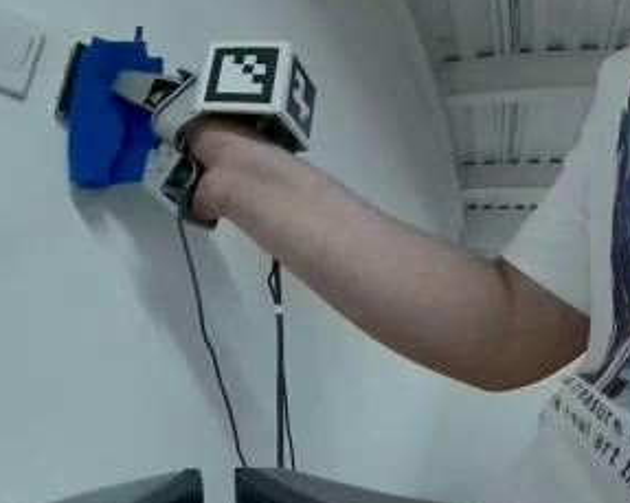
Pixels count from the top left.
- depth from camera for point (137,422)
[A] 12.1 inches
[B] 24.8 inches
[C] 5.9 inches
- A
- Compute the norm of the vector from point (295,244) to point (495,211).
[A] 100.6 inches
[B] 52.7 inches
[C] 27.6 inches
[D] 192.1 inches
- D
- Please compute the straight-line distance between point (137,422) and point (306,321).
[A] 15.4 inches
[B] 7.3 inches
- A
